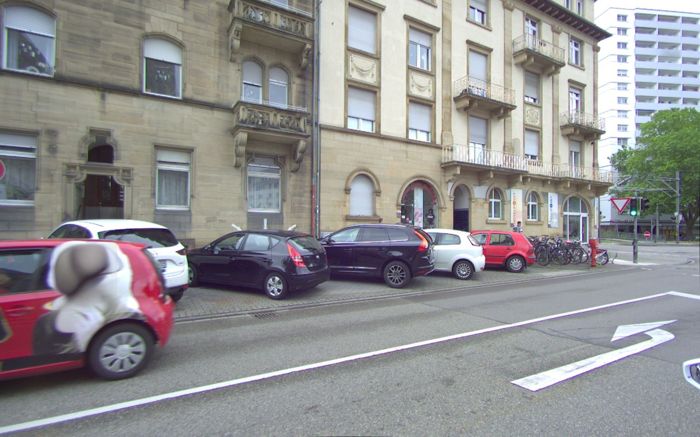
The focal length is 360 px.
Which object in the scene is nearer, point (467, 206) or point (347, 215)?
point (347, 215)

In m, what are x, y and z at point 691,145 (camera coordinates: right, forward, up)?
(50.78, 53.85, 10.98)

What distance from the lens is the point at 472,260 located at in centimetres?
1117

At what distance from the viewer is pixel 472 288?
31.8 ft

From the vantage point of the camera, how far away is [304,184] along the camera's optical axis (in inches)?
587

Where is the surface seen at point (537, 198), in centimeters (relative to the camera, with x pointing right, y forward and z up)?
(1201, 2334, 141)

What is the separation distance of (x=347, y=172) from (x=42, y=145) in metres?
10.4

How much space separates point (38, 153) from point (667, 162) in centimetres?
7158

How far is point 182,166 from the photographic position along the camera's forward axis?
1279cm

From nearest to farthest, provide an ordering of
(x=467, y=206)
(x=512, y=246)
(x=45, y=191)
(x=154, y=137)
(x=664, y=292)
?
(x=664, y=292) → (x=45, y=191) → (x=154, y=137) → (x=512, y=246) → (x=467, y=206)

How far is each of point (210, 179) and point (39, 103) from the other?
5129 millimetres

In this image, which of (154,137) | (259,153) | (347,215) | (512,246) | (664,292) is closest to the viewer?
(664,292)

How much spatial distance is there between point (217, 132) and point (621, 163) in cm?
8181

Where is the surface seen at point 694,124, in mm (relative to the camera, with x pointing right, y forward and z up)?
(56517, 59310, 15325)

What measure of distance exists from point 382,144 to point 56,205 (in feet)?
40.8

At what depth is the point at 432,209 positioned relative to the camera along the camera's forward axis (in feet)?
63.2

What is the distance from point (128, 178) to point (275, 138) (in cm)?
521

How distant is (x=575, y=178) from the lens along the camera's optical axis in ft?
79.4

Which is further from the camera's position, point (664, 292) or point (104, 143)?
point (104, 143)

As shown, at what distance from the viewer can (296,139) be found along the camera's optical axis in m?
13.8

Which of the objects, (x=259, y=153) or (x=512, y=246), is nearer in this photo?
(x=512, y=246)

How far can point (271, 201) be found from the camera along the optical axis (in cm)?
1497

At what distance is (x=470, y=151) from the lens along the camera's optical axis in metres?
18.6
